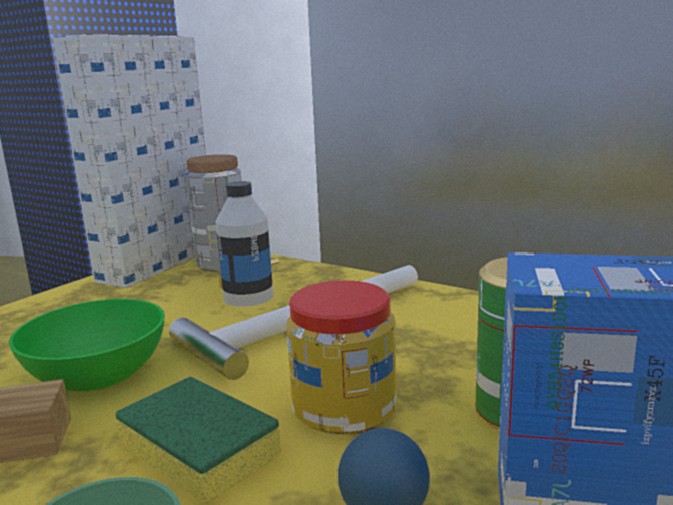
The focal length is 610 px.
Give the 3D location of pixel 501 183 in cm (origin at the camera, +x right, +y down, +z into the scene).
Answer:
(28.5, -11.8, 105.6)

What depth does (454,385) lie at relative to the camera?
53.2 centimetres

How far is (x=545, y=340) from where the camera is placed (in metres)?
0.314

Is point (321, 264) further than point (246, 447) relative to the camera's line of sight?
Yes

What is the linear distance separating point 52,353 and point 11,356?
7.0cm

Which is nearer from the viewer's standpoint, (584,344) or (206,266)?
(584,344)

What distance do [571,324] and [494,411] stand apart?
6.80 inches

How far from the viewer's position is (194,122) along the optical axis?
88.9 cm

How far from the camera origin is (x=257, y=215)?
0.708m

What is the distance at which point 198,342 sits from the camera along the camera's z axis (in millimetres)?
585

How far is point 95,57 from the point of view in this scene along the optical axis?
721mm

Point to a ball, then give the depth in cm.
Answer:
[383, 470], 35.1 cm

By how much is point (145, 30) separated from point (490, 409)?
76.72 inches

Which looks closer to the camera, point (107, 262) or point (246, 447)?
point (246, 447)

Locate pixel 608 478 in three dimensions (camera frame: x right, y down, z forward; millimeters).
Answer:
(147, 122, 330)

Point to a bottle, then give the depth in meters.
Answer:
(244,248), 0.704 meters

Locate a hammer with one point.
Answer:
[256, 330]

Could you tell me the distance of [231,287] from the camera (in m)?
0.721

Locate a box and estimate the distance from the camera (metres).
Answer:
[132, 147], 0.786 metres

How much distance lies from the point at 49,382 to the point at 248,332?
0.188 m

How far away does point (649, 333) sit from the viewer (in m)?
0.302
